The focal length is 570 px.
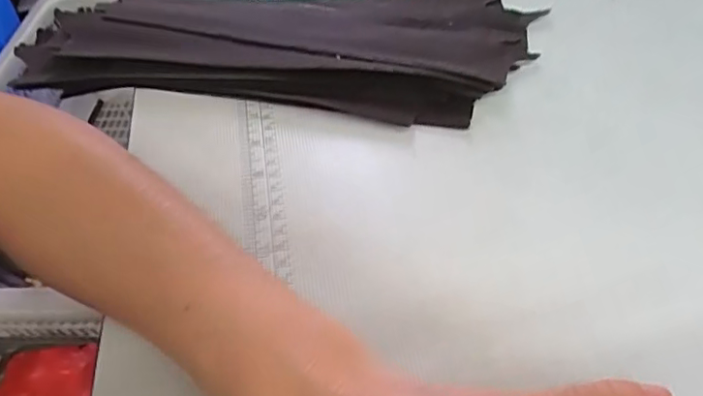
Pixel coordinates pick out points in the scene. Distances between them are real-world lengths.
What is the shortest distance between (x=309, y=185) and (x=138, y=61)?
0.486 ft

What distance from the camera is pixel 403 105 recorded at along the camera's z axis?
339 mm

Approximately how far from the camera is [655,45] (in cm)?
41.1

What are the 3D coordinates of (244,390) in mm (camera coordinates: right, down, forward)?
(-37, 66, 193)

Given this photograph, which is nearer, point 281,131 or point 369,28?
point 281,131

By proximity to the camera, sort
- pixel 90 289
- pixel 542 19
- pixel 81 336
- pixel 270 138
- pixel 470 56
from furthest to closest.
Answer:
pixel 81 336
pixel 542 19
pixel 470 56
pixel 270 138
pixel 90 289

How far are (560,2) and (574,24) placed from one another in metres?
0.03

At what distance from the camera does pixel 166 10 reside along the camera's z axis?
39.5 cm

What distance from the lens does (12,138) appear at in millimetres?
236

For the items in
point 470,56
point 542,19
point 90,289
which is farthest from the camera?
point 542,19

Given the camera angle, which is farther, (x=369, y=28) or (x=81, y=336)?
(x=81, y=336)

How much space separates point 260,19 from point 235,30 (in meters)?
0.03

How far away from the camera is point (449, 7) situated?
0.42 meters

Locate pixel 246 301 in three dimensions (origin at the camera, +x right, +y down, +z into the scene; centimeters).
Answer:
(-3.9, 3.8, 20.8)

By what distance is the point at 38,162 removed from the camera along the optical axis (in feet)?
0.77

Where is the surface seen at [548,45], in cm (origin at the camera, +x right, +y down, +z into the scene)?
(13.5, -10.5, 39.4)

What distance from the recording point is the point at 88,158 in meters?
0.24

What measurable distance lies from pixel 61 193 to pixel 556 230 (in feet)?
0.76

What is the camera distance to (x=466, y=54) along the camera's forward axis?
0.37m

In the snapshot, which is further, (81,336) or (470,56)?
(81,336)

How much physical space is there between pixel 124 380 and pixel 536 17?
1.185 feet

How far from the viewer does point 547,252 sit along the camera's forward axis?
0.28 meters

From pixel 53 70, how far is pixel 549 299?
33.1 centimetres
